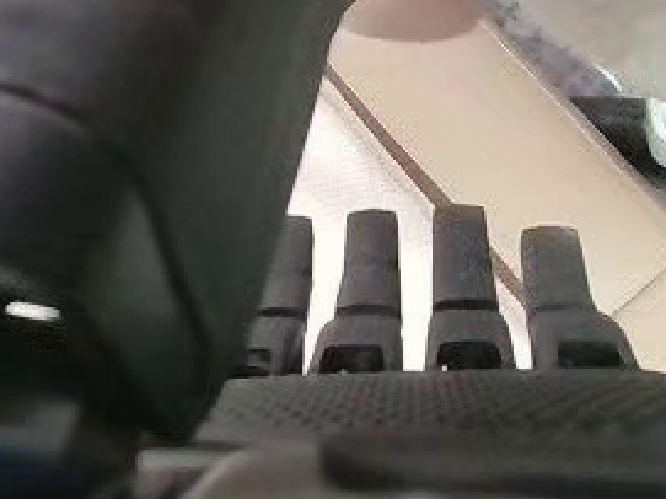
What depth would a depth sensor at the camera report for the surface at (473, 77)? Answer in centimetres. Return JSON.
Answer: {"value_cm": 38.1}
distance camera the surface at (591, 168)
Answer in centimetres. Return JSON.
Answer: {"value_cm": 36.0}
The surface at (591, 168) to the surface at (627, 202), how far? Answer in centimetres. Return JSON.
Answer: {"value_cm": 2.4}
the camera and the surface at (627, 202) less than 20 cm apart? Return JSON.
Answer: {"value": false}
Give the depth of the surface at (632, 274) relative to the camera. Answer in centimetres. Return JSON.
Answer: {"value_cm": 34.9}
